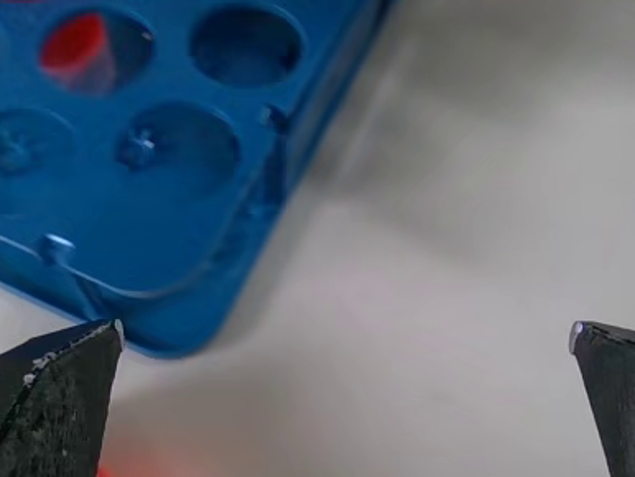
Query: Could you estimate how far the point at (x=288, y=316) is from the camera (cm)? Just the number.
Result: 17.5
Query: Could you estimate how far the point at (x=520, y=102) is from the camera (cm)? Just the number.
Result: 21.4
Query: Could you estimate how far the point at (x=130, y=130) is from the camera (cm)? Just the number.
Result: 14.8
